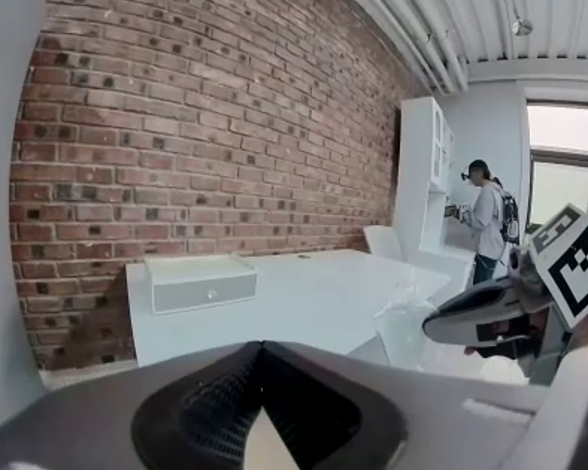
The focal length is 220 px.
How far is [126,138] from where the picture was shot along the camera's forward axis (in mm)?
548

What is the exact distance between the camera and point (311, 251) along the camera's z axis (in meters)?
1.247

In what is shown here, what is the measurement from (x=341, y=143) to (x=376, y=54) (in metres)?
0.983

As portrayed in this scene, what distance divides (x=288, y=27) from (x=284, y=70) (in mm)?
266

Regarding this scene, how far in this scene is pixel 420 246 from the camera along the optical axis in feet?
5.291

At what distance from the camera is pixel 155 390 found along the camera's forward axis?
2.30 inches

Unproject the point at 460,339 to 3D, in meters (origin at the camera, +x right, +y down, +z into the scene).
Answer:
(0.165, 0.101, 0.188)

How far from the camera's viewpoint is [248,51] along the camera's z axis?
772mm

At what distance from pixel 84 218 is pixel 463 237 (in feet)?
11.049

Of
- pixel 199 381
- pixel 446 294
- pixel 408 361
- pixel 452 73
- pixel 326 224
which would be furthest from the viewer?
pixel 452 73

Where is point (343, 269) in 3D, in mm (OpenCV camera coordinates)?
(215, 146, 962)

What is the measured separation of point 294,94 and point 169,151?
0.660m

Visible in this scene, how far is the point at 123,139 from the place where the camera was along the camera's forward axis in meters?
0.543

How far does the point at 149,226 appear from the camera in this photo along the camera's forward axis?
0.650 metres

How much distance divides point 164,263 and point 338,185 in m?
1.072

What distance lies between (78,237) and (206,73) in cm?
71.1

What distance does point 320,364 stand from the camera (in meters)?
0.085

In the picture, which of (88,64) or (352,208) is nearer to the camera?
(88,64)

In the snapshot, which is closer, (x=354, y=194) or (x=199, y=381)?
(x=199, y=381)

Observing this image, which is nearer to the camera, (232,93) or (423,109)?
(232,93)

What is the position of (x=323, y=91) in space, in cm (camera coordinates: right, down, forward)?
(17.2, -77.4, 111.0)

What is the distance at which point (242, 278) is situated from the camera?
50.1 centimetres

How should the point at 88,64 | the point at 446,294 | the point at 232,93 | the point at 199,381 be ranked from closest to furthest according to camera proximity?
the point at 199,381, the point at 88,64, the point at 232,93, the point at 446,294
